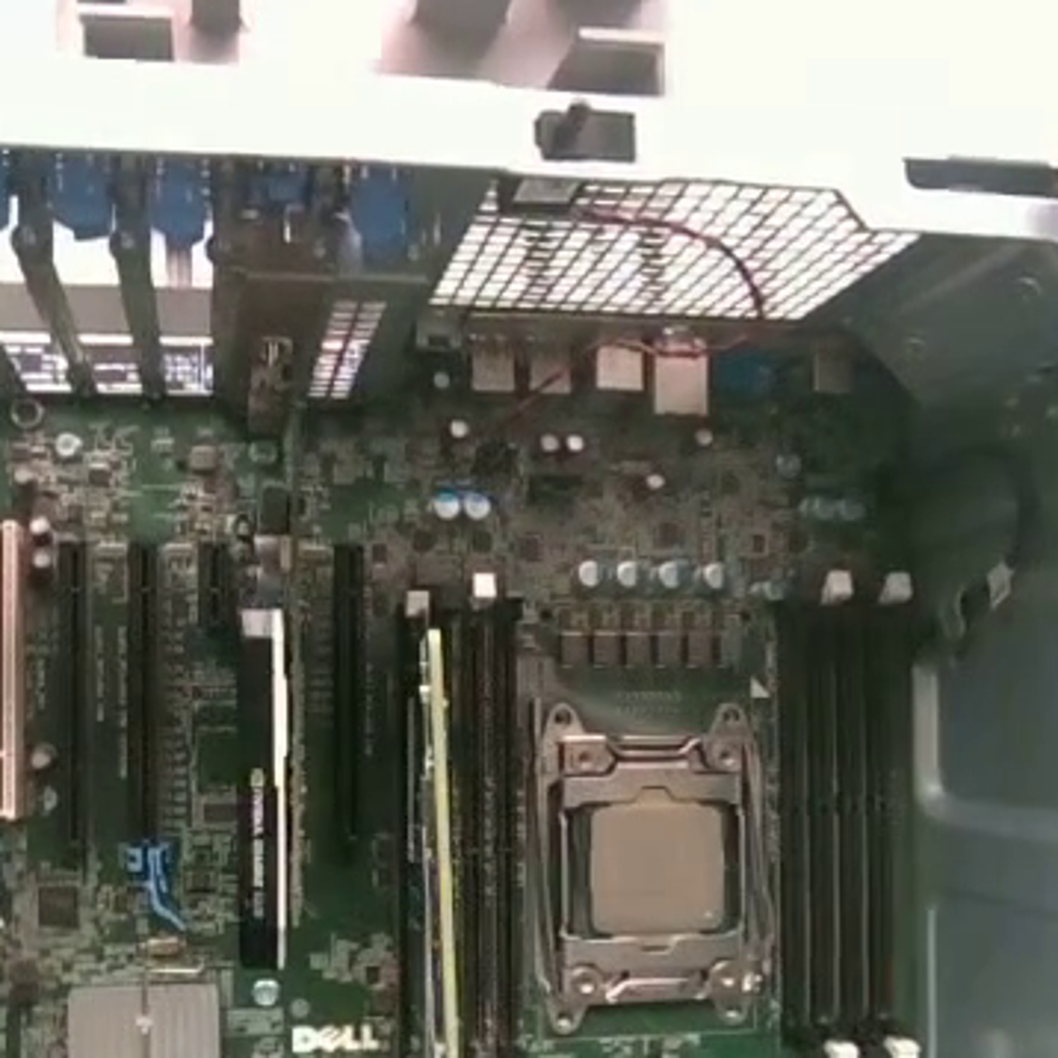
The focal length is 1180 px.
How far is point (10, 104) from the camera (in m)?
0.202
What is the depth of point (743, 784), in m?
0.374
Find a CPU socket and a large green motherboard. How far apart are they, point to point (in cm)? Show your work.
CPU socket: at (648, 820), depth ~ 36.5 cm
Large green motherboard: at (633, 542), depth ~ 37.4 cm
Difference across the image ~ 8.8 cm
Depth difference = 37.4 - 36.5 = 0.9 cm
Total distance = sqrt(difference across the image**2 + depth difference**2) = sqrt(8.8**2 + 0.9**2) = 8.8 cm
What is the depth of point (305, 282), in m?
0.254
